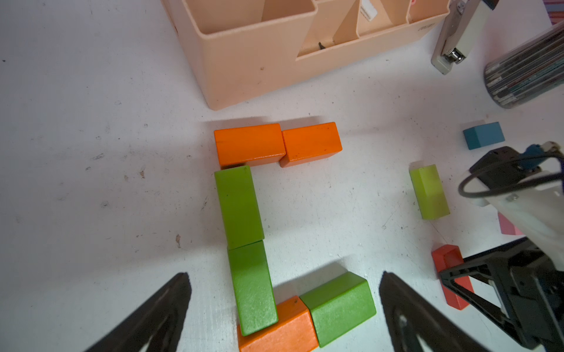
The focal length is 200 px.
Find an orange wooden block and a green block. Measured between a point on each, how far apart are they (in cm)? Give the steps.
Orange wooden block: at (251, 145), depth ≈ 16.9 cm
Green block: at (339, 303), depth ≈ 16.8 cm
Difference across the image ≈ 14.7 cm
Depth difference = 16.9 - 16.8 = 0.1 cm
Straight-line distance = sqrt(difference across the image^2 + depth difference^2) = sqrt(14.7^2 + 0.1^2) = 14.7 cm
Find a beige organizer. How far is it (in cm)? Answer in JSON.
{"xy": [249, 43], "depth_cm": 12.9}
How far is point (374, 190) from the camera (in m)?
0.229
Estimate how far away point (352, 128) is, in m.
0.235
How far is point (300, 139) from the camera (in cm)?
18.2
